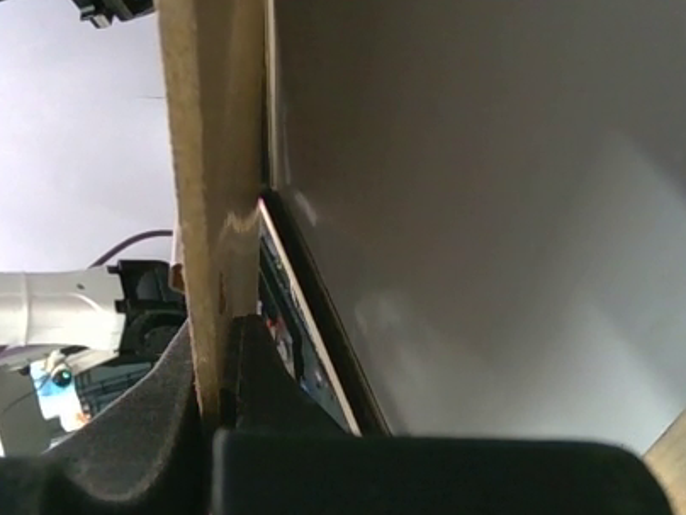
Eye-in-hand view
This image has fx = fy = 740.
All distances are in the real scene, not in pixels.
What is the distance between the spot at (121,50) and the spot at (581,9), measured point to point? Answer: Roughly 75.1cm.
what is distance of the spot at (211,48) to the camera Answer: Roughly 8.7cm.
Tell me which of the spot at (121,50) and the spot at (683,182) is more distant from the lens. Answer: The spot at (121,50).
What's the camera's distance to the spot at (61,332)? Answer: Roughly 62.9cm.
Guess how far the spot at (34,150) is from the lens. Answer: Roughly 86.5cm.
